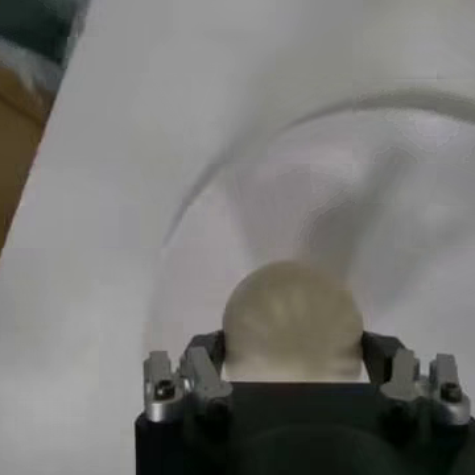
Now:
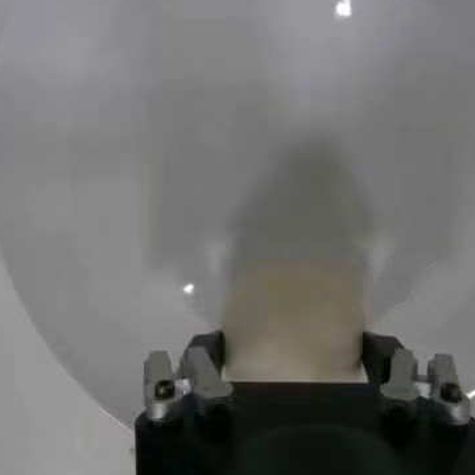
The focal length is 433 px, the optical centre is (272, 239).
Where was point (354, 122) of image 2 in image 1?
[421, 325]
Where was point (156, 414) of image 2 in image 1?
on the gripper
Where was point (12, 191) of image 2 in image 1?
[163, 287]
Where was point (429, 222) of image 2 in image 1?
hidden
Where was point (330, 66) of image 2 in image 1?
[420, 280]
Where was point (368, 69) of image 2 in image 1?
[447, 293]
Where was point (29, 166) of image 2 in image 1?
[181, 275]
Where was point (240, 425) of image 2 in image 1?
on the gripper
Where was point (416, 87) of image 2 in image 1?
out of view
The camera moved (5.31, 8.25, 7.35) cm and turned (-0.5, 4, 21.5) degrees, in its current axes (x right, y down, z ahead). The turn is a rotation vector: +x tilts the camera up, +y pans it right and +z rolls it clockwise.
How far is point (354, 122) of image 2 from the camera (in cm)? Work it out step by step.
Match in image 1: (421, 325)
Lens distortion: small
Without the rotation = (421, 325) rotated by (0.5, -4, -21.5) degrees = (408, 266)
Shift in y = 266 − 122 = 144 px
Pixels from centre = 266 − 239 = 27 px
Depth = (focal length × move down − pixels from centre × move ahead) / shift = (433 × 8.25 − 27 × 7.35) / 144 = (3572.25 − 198.45) / 144 = 3373.8 / 144 = 23.4 cm
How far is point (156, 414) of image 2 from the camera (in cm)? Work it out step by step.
Match in image 1: it moves with the camera, so can't triangulate
Estimated depth ≈ 14.2 cm
